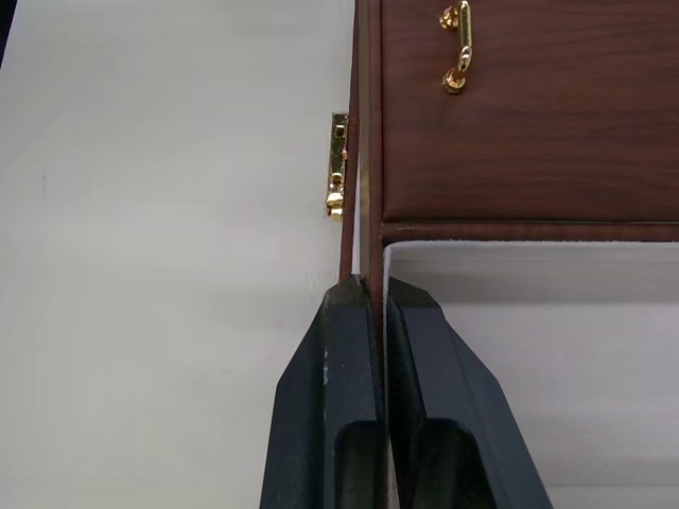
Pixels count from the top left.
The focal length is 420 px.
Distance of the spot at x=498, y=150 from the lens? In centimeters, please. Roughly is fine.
About 8 cm from the camera.
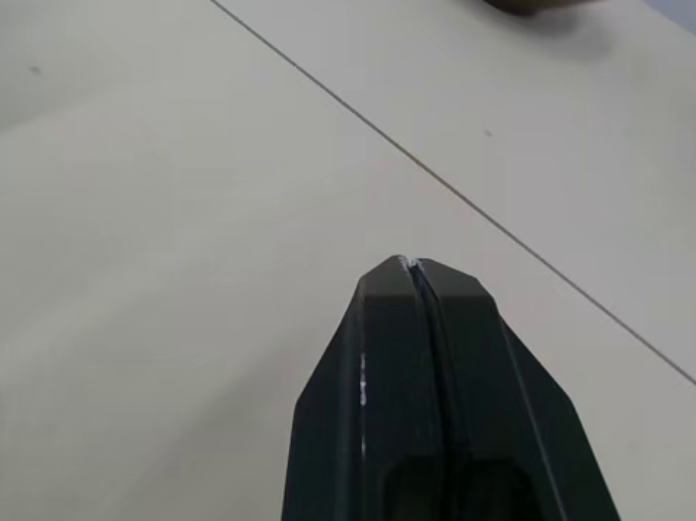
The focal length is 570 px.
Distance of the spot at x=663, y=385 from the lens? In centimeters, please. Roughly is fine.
About 22 cm from the camera.
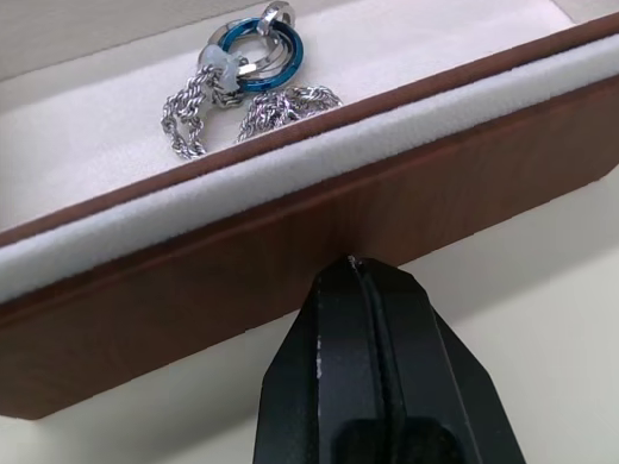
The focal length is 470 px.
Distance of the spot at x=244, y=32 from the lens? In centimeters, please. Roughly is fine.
About 15 cm from the camera.
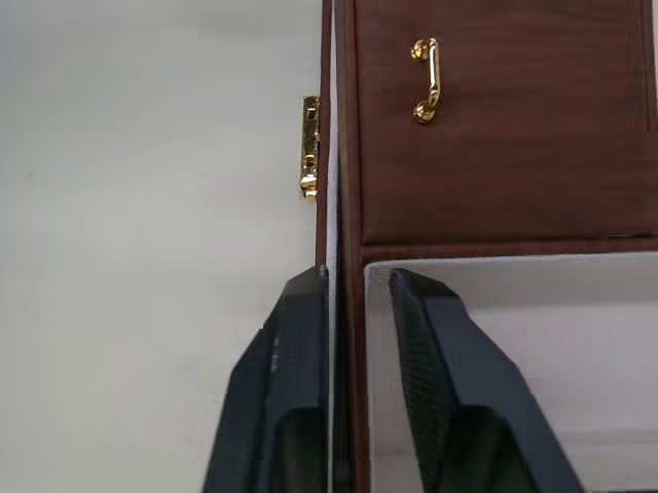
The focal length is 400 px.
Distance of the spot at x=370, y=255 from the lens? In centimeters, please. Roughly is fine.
About 9 cm from the camera.
